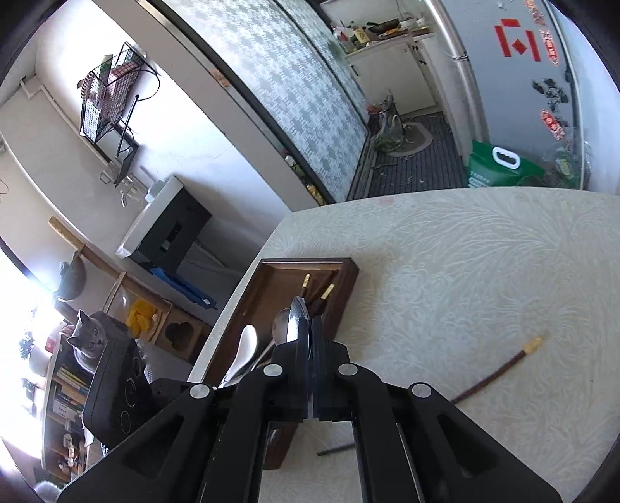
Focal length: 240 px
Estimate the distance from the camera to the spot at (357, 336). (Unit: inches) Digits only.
10.2
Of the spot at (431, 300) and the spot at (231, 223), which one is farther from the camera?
spot at (231, 223)
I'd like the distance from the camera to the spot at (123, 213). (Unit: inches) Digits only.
36.1
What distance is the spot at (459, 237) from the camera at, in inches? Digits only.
9.9
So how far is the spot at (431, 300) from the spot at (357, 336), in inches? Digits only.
3.7
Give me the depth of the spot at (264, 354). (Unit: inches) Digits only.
11.2
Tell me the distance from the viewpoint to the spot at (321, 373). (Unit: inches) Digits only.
3.3
